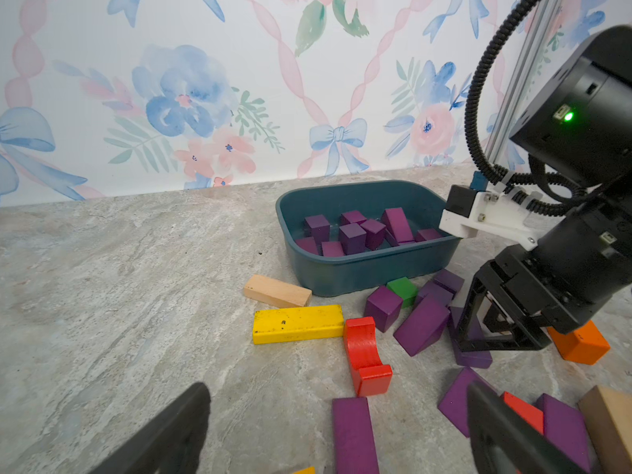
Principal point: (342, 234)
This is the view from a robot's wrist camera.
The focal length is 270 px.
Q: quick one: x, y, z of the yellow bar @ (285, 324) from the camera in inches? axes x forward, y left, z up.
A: [10.3, 2.1, -3.1]
